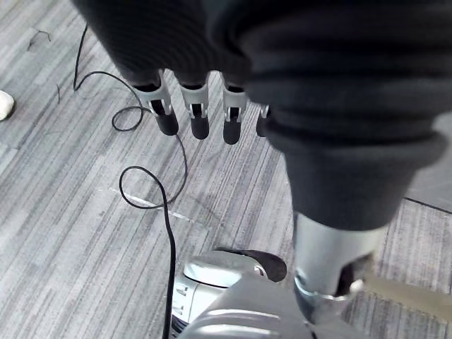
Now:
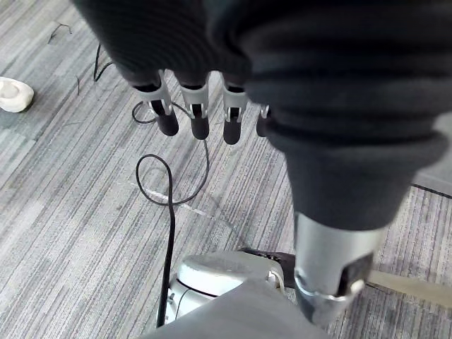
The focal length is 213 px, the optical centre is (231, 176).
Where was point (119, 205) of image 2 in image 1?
[102, 210]
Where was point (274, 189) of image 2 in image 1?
[247, 193]
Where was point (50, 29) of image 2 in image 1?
[29, 35]
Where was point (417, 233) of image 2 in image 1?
hidden
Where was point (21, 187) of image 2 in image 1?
[5, 195]
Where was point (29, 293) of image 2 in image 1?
[18, 297]
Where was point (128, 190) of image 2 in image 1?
[110, 196]
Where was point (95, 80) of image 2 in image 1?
[75, 89]
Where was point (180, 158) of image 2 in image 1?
[159, 165]
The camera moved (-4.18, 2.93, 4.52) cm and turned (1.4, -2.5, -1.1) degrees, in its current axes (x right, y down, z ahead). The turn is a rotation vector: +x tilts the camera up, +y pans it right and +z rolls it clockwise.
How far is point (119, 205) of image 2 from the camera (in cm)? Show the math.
Same point in image 1: (102, 210)
Lens distortion: small
With the camera's turn undone = (102, 210) rotated by (-1.4, 2.5, 1.1) degrees = (113, 212)
Shift in y = 212 - 205 = 7 px, too small to triangulate
Depth by eye ≈ 57.1 cm
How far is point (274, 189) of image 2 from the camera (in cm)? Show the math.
Same point in image 1: (247, 193)
Lens distortion: small
With the camera's turn undone = (247, 193) rotated by (-1.4, 2.5, 1.1) degrees = (256, 199)
Shift in x = 256 - 274 = -18 px
Pixels from centre = 256 - 231 = 25 px
Depth = (focal length × move right - pixels from centre × move ahead) / shift = (213 × (-4.18) - 25 × 4.52) / (-18) = (-890.34 - 113) / (-18) = -1003.34 / (-18) = 55.7 cm
